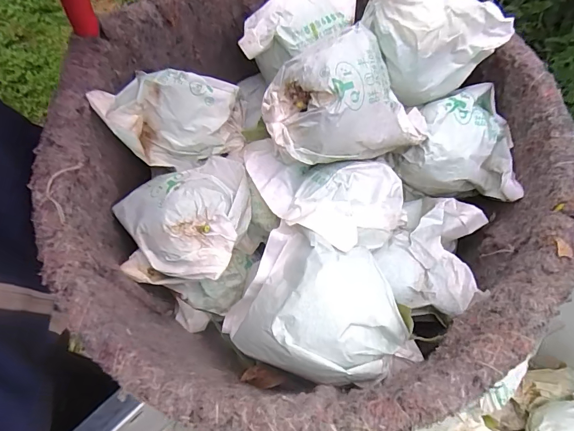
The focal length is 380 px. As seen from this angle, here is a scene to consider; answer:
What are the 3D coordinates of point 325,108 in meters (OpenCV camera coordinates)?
(0.027, -0.075, 0.267)

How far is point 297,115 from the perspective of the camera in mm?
285

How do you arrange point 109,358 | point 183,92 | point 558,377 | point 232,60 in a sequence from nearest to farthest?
point 109,358 → point 183,92 → point 232,60 → point 558,377

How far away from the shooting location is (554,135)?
27.5 cm

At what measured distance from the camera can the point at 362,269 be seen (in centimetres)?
24.3

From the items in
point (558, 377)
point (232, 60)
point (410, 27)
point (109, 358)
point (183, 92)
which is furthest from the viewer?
point (558, 377)

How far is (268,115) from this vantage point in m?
0.297

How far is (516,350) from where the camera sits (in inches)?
8.14

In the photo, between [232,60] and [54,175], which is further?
[232,60]

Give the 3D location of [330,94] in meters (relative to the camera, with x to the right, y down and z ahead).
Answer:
(0.030, -0.084, 0.264)

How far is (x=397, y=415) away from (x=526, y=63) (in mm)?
284

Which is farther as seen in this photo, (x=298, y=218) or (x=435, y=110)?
(x=435, y=110)

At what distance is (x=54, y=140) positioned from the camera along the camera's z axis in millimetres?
261

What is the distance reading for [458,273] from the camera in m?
0.297

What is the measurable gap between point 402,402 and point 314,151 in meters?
0.175

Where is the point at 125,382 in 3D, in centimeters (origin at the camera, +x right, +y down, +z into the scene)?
(-8.5, 8.8, 20.1)

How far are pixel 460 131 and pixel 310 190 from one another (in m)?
0.133

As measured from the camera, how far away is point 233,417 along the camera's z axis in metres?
0.193

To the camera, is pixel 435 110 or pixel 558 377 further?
pixel 558 377

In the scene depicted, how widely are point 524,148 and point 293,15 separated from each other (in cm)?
22.0

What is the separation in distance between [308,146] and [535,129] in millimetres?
174

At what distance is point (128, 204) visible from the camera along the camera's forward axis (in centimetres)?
30.9

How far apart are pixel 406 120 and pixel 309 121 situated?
0.285ft
